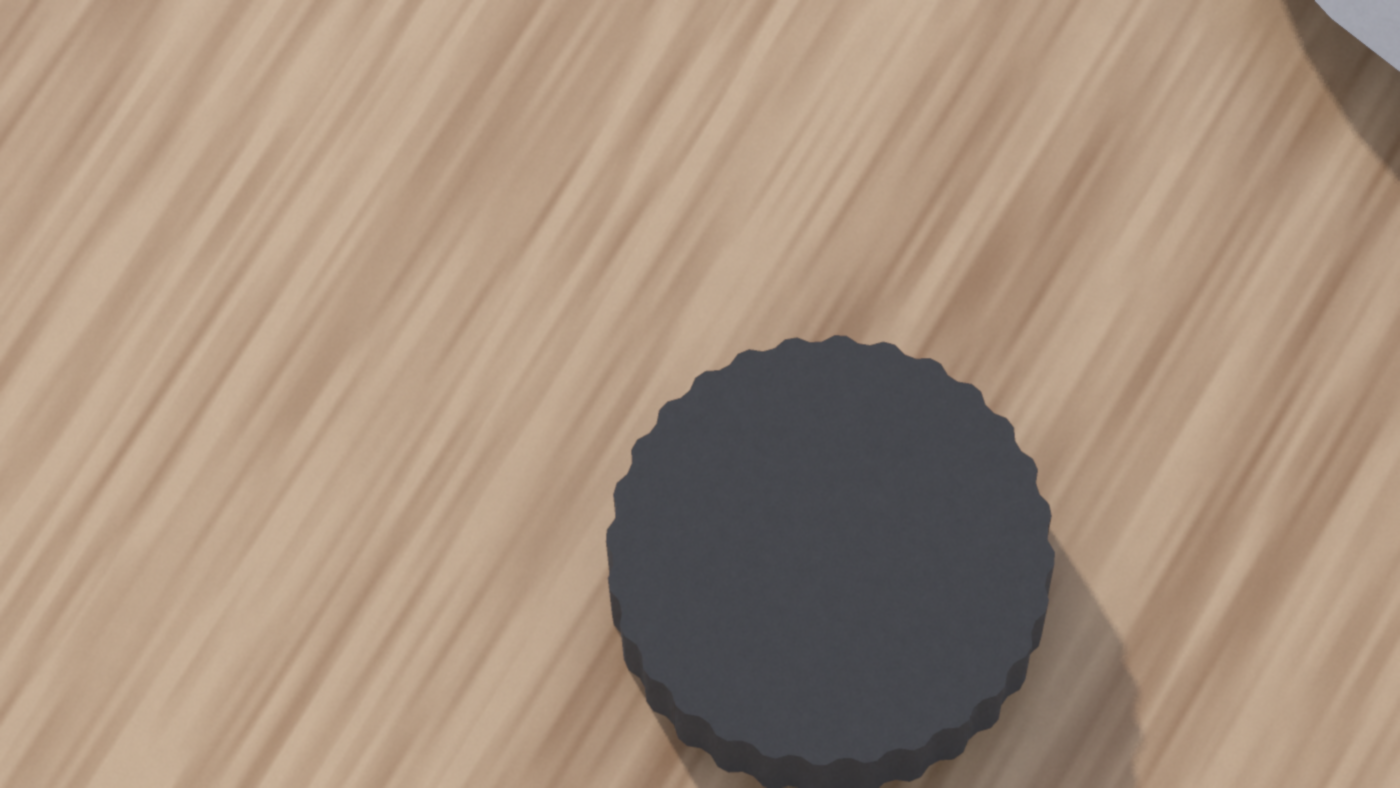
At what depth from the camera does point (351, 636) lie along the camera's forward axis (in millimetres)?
629

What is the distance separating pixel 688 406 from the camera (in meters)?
0.62

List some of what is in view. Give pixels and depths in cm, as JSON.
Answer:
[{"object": "cap", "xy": [829, 564], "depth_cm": 61.4}]

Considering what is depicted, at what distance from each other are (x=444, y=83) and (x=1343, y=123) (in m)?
0.12

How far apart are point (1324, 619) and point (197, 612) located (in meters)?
0.15

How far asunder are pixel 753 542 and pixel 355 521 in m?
0.06

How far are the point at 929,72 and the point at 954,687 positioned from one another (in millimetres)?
92

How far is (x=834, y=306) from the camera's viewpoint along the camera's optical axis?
642mm

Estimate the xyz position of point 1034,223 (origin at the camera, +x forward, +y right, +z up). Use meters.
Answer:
(0.646, 0.045, 0.023)

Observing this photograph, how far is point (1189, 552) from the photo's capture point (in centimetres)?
63.1

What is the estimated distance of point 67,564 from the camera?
0.63 meters

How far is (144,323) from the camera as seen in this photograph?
643mm

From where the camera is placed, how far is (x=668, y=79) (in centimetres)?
65.3

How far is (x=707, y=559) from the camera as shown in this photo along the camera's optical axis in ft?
2.02

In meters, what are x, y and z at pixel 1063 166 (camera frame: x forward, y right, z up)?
(0.648, 0.049, 0.031)
